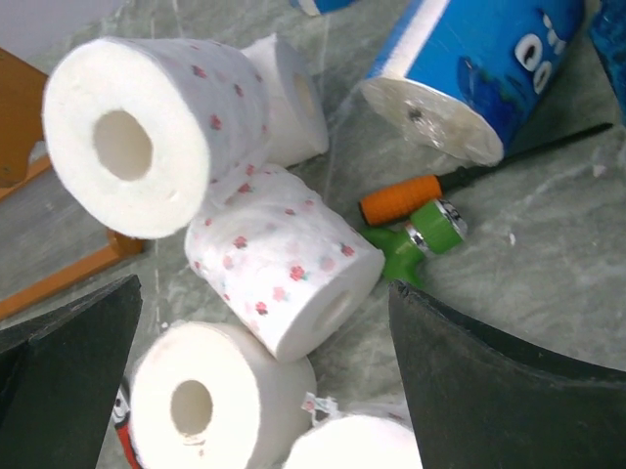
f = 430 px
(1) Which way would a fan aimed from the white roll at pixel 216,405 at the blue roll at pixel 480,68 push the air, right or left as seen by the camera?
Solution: right
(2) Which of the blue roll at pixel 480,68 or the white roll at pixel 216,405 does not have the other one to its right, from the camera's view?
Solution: the blue roll
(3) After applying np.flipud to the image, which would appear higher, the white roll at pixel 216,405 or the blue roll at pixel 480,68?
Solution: the white roll
